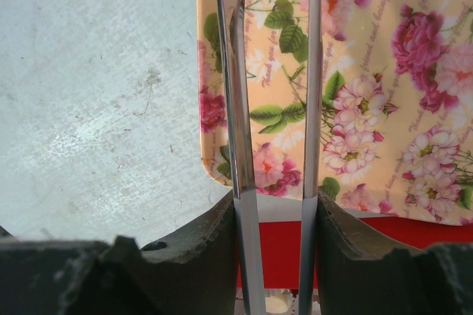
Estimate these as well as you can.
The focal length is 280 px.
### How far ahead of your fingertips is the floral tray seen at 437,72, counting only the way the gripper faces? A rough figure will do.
Approx. 7 centimeters.

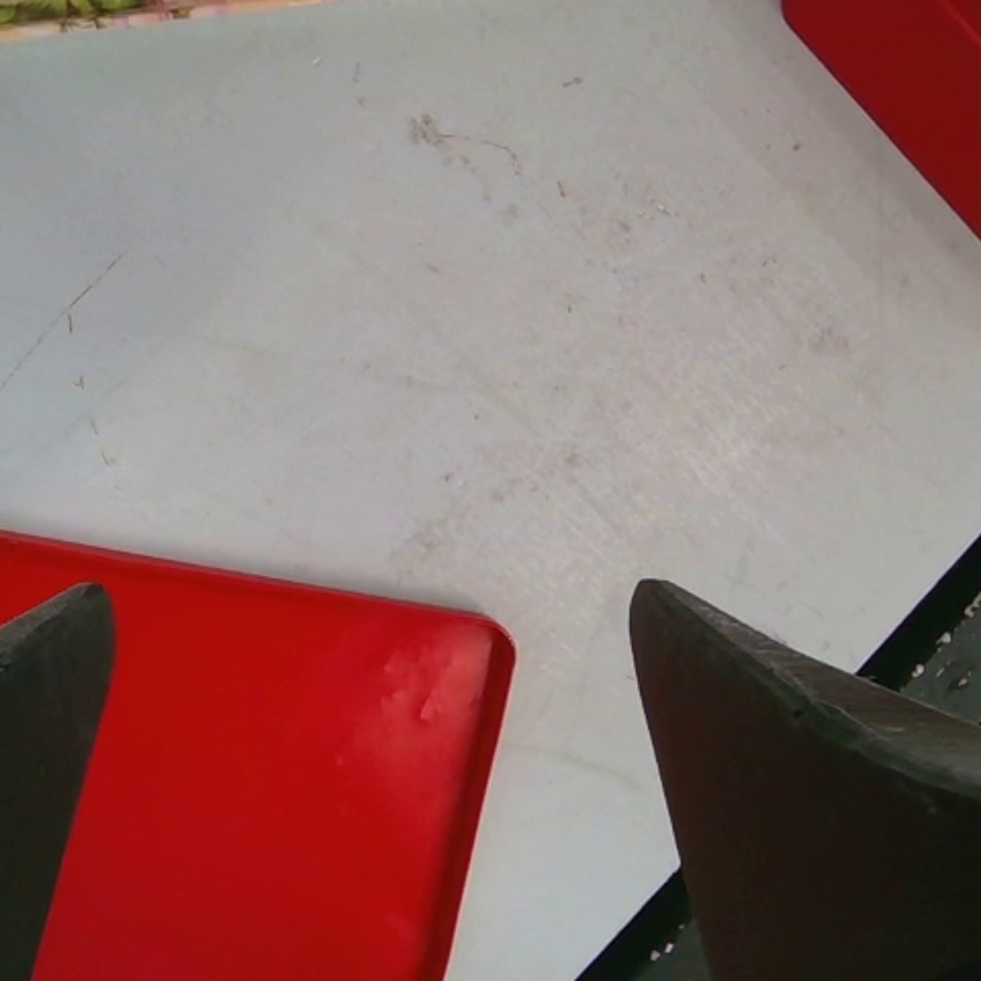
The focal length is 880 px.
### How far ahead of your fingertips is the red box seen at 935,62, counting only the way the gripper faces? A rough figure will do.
Approx. 21 centimeters.

